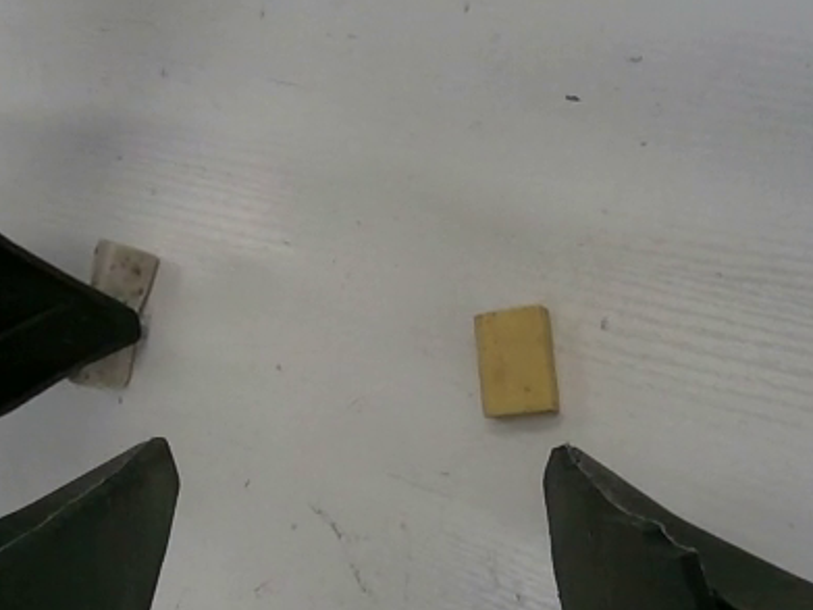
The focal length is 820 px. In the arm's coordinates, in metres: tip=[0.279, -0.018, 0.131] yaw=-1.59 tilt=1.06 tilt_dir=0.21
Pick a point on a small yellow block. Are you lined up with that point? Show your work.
Small yellow block: pixel (514, 342)
Spot straight below the gripper: (512, 471)
Offset right in the picture ~ 0.003 m
Offset up in the picture ~ 0.039 m
Picture right, in the arm's axes = (cos(yaw), sin(yaw)) = (cos(-1.59), sin(-1.59)) = (-0.019, -1.000)
Picture up, in the arm's axes = (-sin(yaw), cos(yaw)) = (1.000, -0.019)
Move = offset right * picture right + offset up * picture up = 0.003 * (-0.019, -1.000) + 0.039 * (1.000, -0.019) = (0.039, -0.004) m
Target = tip + move = (0.279, -0.018) + (0.039, -0.004) = (0.318, -0.022) m
Distance to move = sqrt(0.039**2 + (-0.004)**2) = 0.039 m
Lined up (within 0.02 m)? 0.039 >= 0.02, so no
